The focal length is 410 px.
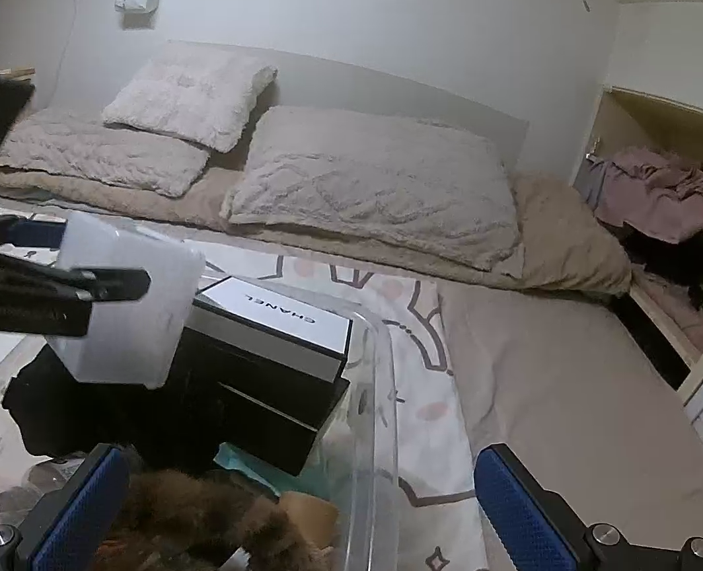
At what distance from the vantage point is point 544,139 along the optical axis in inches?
47.11

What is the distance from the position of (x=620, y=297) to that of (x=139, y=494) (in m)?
1.171

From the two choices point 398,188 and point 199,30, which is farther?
point 199,30

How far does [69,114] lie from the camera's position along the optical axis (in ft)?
2.915

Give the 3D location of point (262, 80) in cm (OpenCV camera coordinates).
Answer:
(-23.4, -59.1, 104.1)

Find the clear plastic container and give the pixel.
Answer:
[370,404]

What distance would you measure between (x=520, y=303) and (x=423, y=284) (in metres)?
0.244

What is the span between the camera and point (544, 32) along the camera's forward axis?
1013 mm

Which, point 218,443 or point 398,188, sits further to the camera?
point 398,188

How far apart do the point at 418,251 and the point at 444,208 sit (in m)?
0.119

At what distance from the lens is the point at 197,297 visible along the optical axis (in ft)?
0.847

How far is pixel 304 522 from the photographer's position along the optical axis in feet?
0.723

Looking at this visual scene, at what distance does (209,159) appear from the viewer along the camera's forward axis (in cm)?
99.3

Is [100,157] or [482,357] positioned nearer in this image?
[482,357]

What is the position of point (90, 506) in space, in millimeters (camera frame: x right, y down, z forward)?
(-58, 49, 68)

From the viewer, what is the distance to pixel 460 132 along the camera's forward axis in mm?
1069

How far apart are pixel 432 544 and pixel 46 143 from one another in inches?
45.56

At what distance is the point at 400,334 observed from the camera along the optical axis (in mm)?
669
